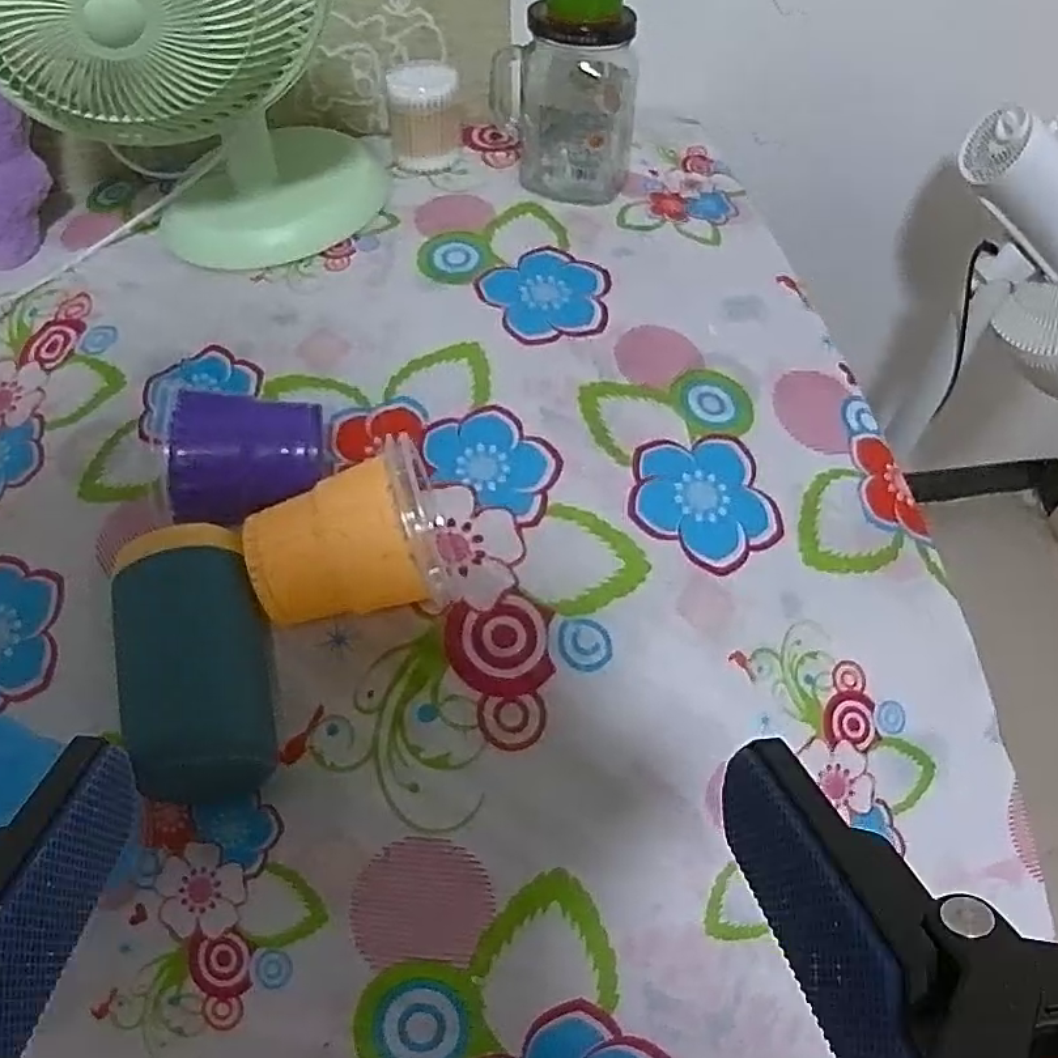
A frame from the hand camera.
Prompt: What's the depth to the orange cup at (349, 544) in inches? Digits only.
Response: 12.9

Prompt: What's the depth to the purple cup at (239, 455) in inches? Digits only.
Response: 14.3

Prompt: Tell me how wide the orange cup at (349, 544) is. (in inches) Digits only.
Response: 3.2

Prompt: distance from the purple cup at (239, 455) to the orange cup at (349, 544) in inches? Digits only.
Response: 3.0

